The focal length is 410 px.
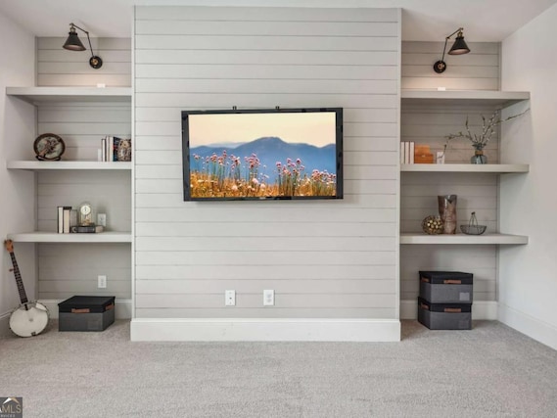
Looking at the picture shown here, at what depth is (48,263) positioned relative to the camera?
389cm

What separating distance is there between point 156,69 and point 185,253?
150cm

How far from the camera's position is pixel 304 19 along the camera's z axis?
331 centimetres

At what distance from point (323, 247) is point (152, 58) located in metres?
2.05

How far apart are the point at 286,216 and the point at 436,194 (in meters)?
1.61

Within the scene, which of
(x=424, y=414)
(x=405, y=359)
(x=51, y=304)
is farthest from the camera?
(x=51, y=304)

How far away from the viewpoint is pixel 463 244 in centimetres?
392

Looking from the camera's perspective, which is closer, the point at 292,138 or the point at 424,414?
the point at 424,414

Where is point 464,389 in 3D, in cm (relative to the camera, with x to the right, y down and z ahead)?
(113, 109, 251)

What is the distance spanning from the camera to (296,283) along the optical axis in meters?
3.35

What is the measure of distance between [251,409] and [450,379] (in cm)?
131

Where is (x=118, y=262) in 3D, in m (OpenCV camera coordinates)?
(-1.52, 0.51, 3.91)

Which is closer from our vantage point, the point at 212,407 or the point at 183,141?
the point at 212,407

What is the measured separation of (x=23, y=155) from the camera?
3681 millimetres

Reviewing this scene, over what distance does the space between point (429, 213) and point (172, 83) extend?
263 centimetres

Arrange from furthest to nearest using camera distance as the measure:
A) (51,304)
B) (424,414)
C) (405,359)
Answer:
(51,304) → (405,359) → (424,414)

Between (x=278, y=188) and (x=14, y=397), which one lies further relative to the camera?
(x=278, y=188)

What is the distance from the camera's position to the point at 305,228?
3.36 meters

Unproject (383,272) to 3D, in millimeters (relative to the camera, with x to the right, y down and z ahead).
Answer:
(855, 520, 3371)

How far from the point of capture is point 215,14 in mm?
3289

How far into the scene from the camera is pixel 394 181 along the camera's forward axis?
11.0 ft

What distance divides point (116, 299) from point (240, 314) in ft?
4.48

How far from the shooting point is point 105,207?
12.7ft
